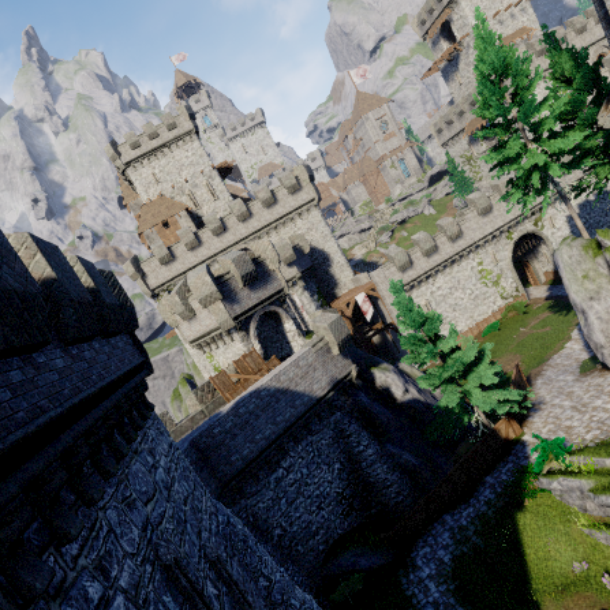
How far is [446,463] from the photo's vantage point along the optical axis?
25139 millimetres

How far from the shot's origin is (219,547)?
32.8ft

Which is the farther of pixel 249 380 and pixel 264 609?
pixel 249 380

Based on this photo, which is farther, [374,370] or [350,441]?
[374,370]

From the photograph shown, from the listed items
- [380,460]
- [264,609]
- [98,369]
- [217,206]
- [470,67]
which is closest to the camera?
[98,369]

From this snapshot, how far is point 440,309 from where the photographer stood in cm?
4439

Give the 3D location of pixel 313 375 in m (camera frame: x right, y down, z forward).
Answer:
(0.42, 3.90, 23.11)

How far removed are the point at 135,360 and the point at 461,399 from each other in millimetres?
18402

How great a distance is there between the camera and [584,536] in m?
15.5

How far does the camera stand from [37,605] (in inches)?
143

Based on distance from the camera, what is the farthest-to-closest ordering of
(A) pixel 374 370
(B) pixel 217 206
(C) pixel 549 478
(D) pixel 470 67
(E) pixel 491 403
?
(D) pixel 470 67
(B) pixel 217 206
(A) pixel 374 370
(E) pixel 491 403
(C) pixel 549 478

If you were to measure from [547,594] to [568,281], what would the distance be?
15476mm

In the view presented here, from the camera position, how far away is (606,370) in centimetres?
2311

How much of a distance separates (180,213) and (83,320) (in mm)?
50117

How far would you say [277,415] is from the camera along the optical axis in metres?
21.1

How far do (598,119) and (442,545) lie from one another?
75.0ft

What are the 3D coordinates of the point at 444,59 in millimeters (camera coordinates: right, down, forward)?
(21489, -37541, 73604)

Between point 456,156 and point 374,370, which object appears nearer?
point 374,370

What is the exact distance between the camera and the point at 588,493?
15589 millimetres

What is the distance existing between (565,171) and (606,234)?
4082 millimetres

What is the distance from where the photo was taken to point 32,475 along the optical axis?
13.3ft

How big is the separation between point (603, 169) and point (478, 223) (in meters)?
18.0

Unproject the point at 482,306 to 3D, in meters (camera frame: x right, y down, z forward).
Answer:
(18.03, 0.41, 45.38)
